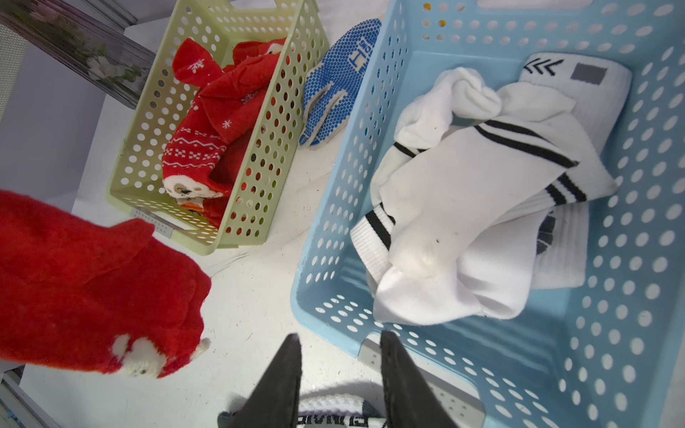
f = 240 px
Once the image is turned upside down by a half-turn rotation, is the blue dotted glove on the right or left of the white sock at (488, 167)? right
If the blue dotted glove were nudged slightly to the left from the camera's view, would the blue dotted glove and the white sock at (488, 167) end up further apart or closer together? further apart
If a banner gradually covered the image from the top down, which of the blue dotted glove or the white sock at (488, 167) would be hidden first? the blue dotted glove
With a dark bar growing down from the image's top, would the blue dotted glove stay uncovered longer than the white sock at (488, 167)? no
